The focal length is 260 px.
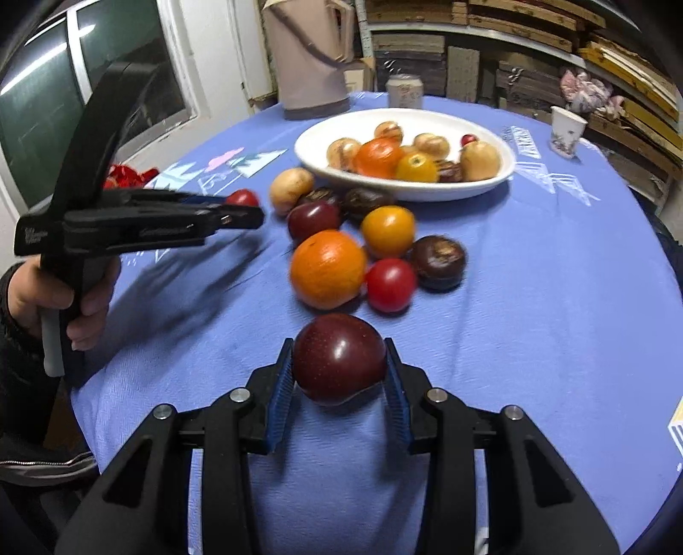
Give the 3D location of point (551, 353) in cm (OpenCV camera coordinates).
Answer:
(13.2, 4.5, 11.7)

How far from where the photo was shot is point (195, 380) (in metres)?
0.140

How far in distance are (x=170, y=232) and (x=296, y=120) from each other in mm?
511

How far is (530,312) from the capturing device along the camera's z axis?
0.139 metres

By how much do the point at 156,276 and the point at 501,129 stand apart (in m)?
0.590

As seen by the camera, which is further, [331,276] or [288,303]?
[288,303]

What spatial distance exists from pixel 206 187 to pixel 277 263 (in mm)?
227

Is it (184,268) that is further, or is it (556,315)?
(184,268)

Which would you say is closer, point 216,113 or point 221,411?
point 221,411

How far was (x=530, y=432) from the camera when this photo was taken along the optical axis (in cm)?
5.1

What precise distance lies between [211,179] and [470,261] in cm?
35.9

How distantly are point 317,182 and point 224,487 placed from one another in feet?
0.919

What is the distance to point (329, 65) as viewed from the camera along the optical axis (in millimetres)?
397

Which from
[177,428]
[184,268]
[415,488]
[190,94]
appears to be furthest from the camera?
[190,94]

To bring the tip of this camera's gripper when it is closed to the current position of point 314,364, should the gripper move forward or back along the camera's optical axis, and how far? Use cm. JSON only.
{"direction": "back", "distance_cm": 3.5}

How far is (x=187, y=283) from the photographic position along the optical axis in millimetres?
199

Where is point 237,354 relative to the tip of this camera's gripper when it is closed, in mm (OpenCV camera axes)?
(-64, 9, 22)

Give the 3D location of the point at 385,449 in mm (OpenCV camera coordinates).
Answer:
(23, 81, 105)

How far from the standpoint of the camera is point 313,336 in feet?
0.333

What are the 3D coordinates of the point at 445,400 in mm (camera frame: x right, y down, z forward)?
(34, 37, 71)

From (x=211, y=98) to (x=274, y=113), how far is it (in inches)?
37.41

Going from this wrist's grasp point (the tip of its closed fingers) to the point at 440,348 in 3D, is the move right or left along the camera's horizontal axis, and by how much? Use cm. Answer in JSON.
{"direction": "right", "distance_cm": 5.7}

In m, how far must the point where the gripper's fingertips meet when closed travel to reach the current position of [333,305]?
0.029

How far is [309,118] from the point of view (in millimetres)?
486

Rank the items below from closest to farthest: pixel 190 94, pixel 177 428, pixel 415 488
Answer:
pixel 177 428 < pixel 415 488 < pixel 190 94

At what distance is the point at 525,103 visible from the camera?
80.4cm

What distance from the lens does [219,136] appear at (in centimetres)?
49.9
